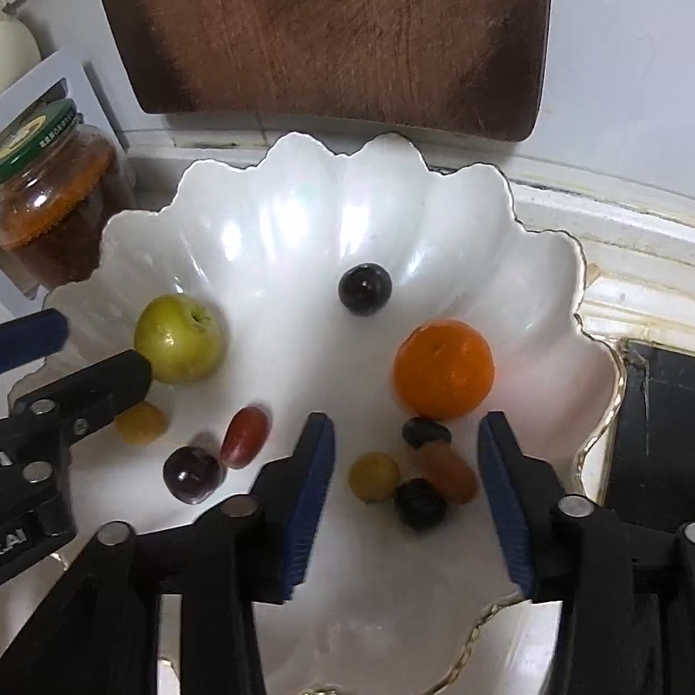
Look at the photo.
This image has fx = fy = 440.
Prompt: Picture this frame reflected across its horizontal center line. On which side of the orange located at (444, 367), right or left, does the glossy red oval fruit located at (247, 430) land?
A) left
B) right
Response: A

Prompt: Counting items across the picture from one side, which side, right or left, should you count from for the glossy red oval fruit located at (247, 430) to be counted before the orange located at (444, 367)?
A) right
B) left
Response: B

